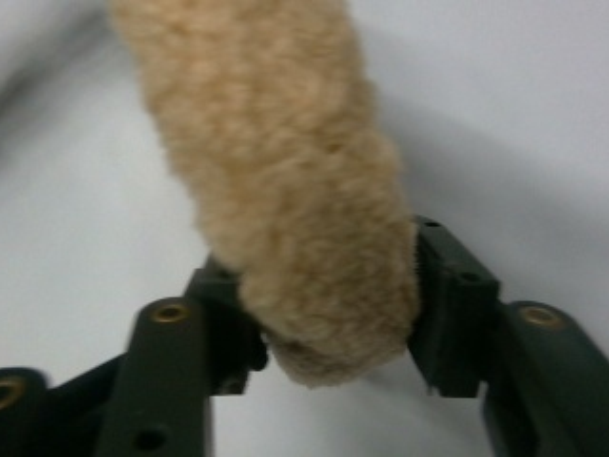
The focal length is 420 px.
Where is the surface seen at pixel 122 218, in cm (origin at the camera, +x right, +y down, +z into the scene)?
(-9.3, -0.5, 20.8)

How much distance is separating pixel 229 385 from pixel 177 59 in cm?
6.2

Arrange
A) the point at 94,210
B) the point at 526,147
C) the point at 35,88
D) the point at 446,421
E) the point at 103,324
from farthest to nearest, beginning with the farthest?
1. the point at 35,88
2. the point at 94,210
3. the point at 103,324
4. the point at 526,147
5. the point at 446,421

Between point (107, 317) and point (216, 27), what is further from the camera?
point (107, 317)

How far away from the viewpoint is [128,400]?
0.177 ft

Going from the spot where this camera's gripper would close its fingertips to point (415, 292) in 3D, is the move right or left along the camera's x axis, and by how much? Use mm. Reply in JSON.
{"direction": "right", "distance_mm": 19}

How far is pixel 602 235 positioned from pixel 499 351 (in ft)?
0.31

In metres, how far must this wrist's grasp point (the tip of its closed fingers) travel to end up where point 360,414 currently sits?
0.06

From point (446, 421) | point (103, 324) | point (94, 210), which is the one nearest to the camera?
point (446, 421)

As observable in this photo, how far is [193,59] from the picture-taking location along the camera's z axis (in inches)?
2.87

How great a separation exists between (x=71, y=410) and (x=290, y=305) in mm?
39

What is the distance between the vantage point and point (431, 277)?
8.5 centimetres

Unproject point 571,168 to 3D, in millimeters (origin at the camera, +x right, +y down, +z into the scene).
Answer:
(96, -22, 152)

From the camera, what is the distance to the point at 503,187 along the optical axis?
0.515 feet

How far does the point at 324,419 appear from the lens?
141mm

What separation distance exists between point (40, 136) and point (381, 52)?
21.8cm

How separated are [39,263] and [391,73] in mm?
204

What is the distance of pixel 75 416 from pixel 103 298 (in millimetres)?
143

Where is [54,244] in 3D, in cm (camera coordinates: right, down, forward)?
(-13.4, 0.9, 21.6)

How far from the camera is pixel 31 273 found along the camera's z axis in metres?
0.21

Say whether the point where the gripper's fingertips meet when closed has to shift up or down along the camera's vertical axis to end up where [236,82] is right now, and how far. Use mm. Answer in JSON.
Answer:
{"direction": "up", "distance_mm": 32}

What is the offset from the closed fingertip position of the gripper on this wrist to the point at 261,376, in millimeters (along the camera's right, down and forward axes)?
(-21, 49, 41)

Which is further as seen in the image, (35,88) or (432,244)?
(35,88)

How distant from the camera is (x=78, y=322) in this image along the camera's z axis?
18.9cm

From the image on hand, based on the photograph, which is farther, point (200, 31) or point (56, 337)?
point (56, 337)

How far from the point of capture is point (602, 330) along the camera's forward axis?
0.13 m

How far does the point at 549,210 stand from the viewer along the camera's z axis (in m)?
0.15
